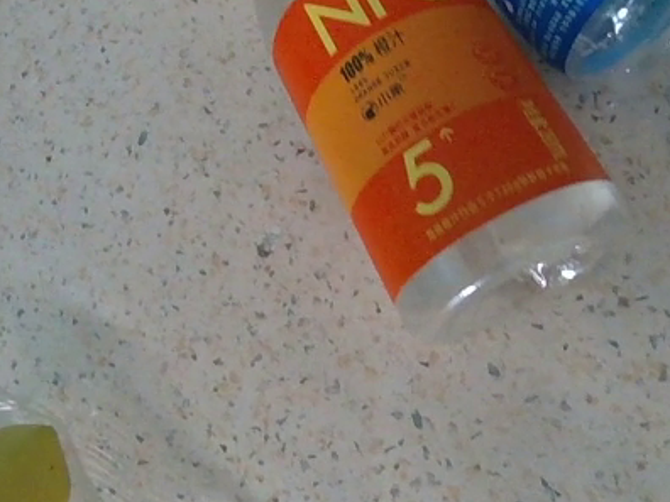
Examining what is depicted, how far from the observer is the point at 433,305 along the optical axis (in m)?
0.140

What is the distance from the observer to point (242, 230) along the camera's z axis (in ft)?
0.723

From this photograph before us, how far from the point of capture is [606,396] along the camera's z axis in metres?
0.176

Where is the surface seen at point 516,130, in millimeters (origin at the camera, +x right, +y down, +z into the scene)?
(37, -25, 133)

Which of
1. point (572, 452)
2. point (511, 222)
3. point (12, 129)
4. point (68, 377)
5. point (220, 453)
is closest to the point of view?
point (511, 222)

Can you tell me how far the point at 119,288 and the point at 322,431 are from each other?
0.287ft

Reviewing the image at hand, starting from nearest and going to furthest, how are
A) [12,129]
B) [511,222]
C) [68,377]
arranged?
1. [511,222]
2. [68,377]
3. [12,129]

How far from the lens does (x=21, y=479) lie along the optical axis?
0.291 ft

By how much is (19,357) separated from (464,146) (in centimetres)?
18.7

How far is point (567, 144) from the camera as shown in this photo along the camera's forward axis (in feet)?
0.436

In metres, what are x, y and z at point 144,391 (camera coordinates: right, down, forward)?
(-0.062, 0.046, 0.226)

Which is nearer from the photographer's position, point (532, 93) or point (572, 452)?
point (532, 93)

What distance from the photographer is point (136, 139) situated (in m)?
0.239

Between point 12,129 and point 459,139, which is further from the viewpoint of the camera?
point 12,129

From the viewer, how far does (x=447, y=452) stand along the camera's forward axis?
0.622 ft

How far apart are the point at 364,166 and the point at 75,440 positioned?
0.497ft

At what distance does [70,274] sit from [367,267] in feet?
0.364

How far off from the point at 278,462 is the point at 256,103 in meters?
0.116

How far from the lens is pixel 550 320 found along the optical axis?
0.601 ft

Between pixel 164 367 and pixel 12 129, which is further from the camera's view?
pixel 12 129

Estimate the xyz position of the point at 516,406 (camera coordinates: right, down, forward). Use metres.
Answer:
(0.051, 0.043, 0.184)

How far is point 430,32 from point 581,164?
0.143 feet

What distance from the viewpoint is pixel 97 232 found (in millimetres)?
240
